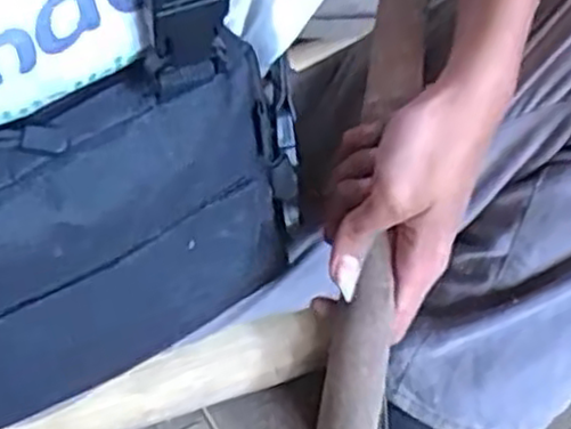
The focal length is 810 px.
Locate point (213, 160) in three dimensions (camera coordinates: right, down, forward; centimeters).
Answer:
(-3.4, -2.5, 37.7)

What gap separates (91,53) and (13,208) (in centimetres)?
7.1

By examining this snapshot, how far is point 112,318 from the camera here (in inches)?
15.35

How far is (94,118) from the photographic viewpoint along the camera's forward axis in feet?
1.139

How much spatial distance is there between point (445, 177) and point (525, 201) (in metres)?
0.085

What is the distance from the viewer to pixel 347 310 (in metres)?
0.403

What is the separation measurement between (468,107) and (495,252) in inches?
4.83

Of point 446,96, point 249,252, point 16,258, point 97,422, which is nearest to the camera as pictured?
point 16,258

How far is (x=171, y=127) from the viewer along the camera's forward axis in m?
0.358

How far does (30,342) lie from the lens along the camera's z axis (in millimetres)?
369

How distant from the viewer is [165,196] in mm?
366

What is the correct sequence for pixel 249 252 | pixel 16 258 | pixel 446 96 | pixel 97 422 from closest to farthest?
pixel 16 258 < pixel 446 96 < pixel 249 252 < pixel 97 422

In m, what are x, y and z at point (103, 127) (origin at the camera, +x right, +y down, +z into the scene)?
(-0.078, -0.037, 0.349)

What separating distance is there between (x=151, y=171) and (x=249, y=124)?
0.055 metres

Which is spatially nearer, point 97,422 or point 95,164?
point 95,164

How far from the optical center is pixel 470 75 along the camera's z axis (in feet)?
1.243

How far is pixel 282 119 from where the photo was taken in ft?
1.382

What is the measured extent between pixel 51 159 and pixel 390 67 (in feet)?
0.639

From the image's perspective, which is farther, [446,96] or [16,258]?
[446,96]

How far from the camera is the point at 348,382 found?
0.391 metres

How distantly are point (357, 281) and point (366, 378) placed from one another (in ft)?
0.156

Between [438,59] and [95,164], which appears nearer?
[95,164]

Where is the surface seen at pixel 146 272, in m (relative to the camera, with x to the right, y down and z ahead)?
(-0.066, 0.027, 0.384)
